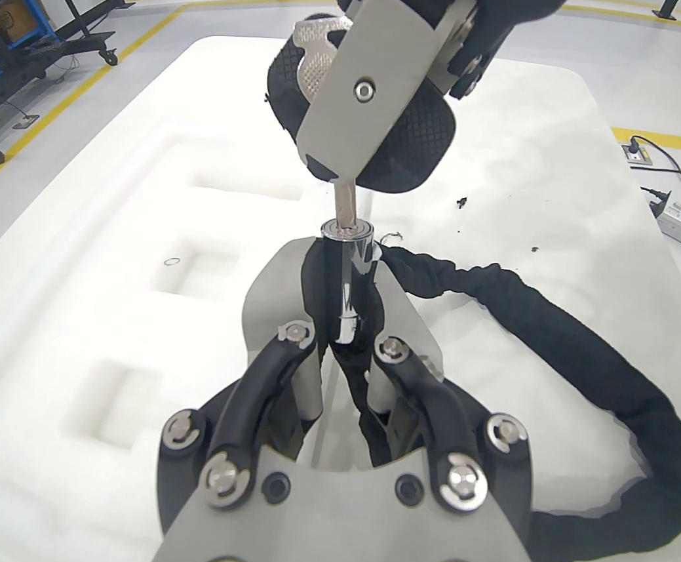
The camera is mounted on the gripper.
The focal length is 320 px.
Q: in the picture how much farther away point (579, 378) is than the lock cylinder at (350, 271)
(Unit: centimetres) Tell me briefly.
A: With the lock cylinder at (350, 271) set to zero depth, point (579, 378) sits at 7.6 cm.
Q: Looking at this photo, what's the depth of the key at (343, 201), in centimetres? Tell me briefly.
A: The distance from the camera to the key at (343, 201) is 10.6 cm.
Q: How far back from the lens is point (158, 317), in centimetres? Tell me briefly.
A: Point (158, 317) is at a depth of 19.2 cm.
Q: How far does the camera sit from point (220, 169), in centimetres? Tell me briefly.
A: Measured from the camera, point (220, 169) is 26.6 cm away.
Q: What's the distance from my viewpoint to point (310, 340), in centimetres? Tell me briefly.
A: Relative to the camera, point (310, 340) sits at a depth of 9.2 cm.
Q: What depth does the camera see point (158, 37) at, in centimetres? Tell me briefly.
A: Point (158, 37) has a depth from the camera of 206.7 cm.
